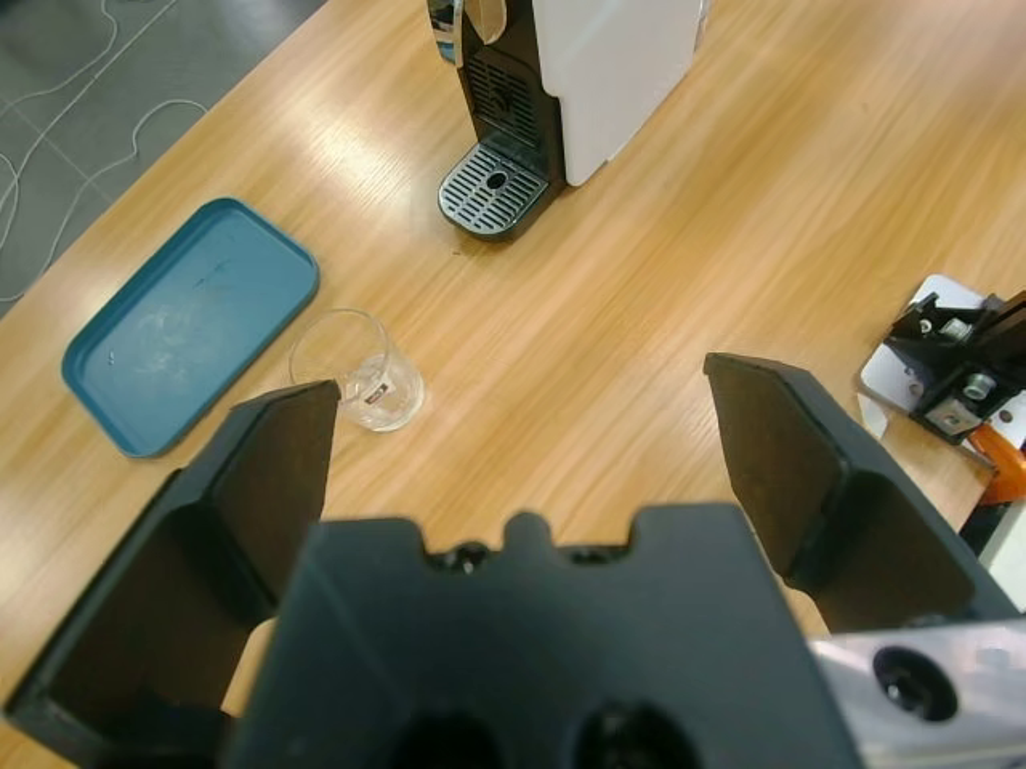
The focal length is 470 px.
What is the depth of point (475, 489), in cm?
37.0
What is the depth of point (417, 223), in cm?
44.7
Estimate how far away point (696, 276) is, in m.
0.392
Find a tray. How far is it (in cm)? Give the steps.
Position in the image: (185, 321)
Edge pixels: (97, 420), (275, 229)
Span in pixels = √((275 - 97)² + (420 - 229)²) = 261 px
Real span ≈ 24.0 cm
Distance = focal length · real span / span in pixels = 470 · 24.0 / 261 = 43.2 cm
